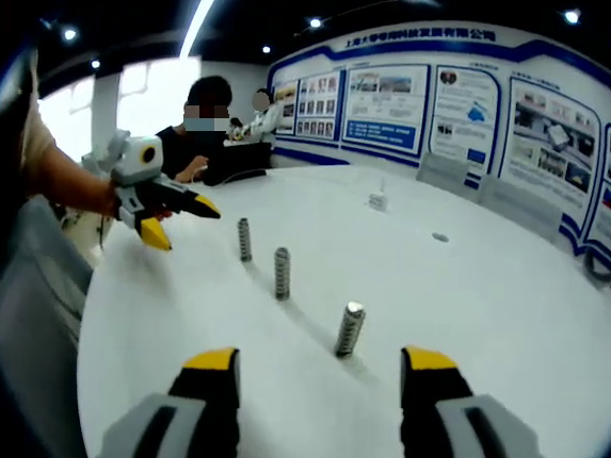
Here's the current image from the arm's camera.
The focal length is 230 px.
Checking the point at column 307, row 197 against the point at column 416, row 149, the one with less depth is the point at column 307, row 197.
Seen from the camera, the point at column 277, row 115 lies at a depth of two hundred forty centimetres.
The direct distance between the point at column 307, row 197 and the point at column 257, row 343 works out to forty-three centimetres.
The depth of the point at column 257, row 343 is eighteen centimetres.
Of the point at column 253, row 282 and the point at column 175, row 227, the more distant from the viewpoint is the point at column 175, row 227.
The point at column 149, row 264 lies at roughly twenty-seven centimetres from the camera.
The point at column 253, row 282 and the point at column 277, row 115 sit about two hundred fifty-seven centimetres from each other.
